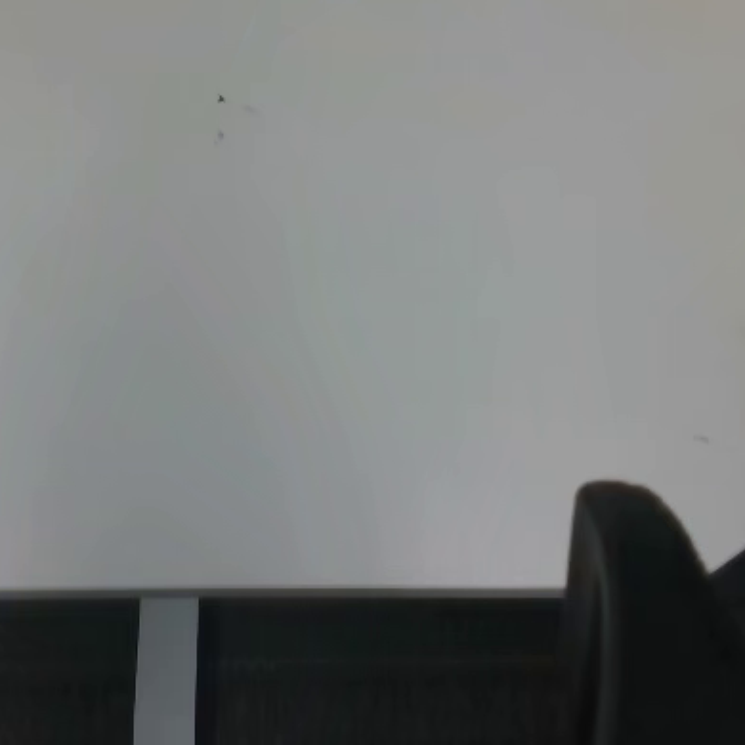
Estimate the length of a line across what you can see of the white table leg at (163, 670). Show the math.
Actual span ≈ 6.9 cm
Edge pixels: (137, 670), (196, 672)
Span in pixels = √((196 − 137)² + (672 − 670)²) = 59 px
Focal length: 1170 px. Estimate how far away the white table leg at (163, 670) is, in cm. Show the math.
Depth = focal length × actual span / span in pixels = 1170 × 6.9 / 59 = 136.8 cm
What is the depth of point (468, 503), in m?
0.479
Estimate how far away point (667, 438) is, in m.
0.490
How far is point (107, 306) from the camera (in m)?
0.521
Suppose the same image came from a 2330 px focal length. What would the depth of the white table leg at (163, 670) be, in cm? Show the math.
Depth = focal length × actual span / span in pixels = 2330 × 6.9 / 59 = 272.5 cm
